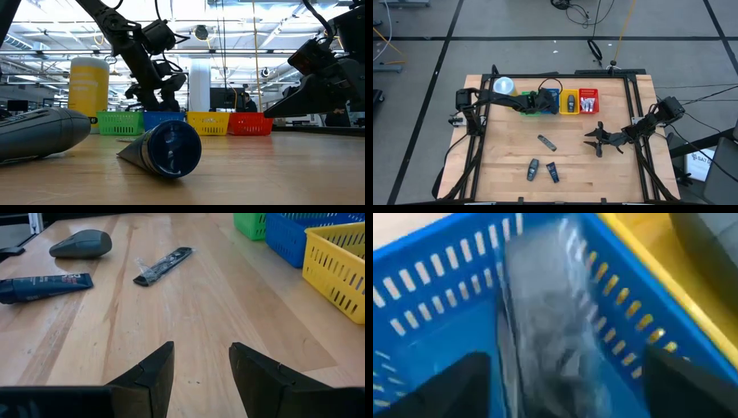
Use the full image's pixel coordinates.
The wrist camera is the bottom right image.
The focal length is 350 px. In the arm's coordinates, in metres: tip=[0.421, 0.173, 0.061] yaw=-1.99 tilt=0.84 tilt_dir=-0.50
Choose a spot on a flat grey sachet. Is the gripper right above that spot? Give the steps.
Flat grey sachet: pixel (545, 324)
Going straight down, the gripper lands at: (554, 377)
Error right in the image ≈ -0.002 m
Error up in the image ≈ 0.020 m
Image right, in the arm's axes = (cos(yaw), sin(yaw)) = (cos(-1.99), sin(-1.99)) = (-0.407, -0.913)
Image up, in the arm's axes = (-sin(yaw), cos(yaw)) = (0.913, -0.407)
Move = error right · image right + error up · image up = -0.002 · (-0.407, -0.913) + 0.020 · (0.913, -0.407) = (0.019, -0.006) m
Goal = tip + move = (0.421, 0.173) + (0.019, -0.006) = (0.440, 0.167) m
Distance to move = √(0.019² + (-0.006)²) = 0.01992 m
Lined up (within 0.02 m)? 0.01992 < 0.02, so yes
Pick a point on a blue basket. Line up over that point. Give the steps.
Blue basket: pixel (399, 283)
Going straight down, the gripper lands at: (554, 377)
Error right in the image ≈ -0.062 m
Error up in the image ≈ 0.039 m
Image right, in the arm's axes = (cos(yaw), sin(yaw)) = (cos(-1.99), sin(-1.99)) = (-0.407, -0.913)
Image up, in the arm's axes = (-sin(yaw), cos(yaw)) = (0.913, -0.407)
Move = error right · image right + error up · image up = -0.062 · (-0.407, -0.913) + 0.039 · (0.913, -0.407) = (0.061, 0.041) m
Goal = tip + move = (0.421, 0.173) + (0.061, 0.041) = (0.482, 0.214) m
Distance to move = √(0.061² + 0.041²) = 0.073 m
Lined up to begin with (within 0.02 m)? 0.073 ≥ 0.02, so no
